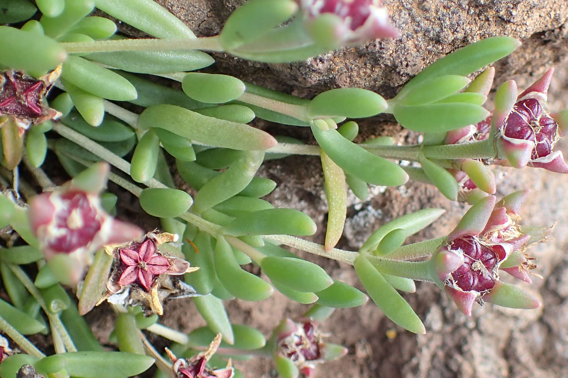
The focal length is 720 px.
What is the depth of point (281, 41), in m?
0.089
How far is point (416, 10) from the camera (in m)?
0.127
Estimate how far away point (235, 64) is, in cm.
13.1
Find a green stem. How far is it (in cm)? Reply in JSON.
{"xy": [145, 45], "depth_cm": 9.8}
